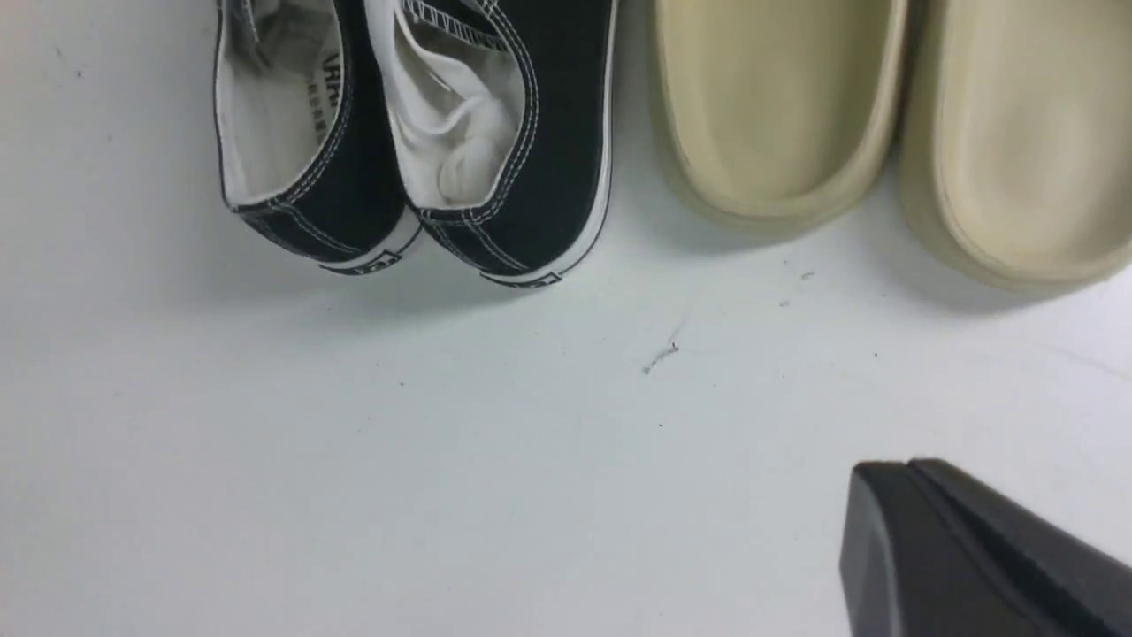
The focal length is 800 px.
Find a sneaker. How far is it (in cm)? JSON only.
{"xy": [301, 38], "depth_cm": 31.2}
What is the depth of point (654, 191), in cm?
32.8
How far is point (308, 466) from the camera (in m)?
0.352
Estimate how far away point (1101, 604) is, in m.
0.078
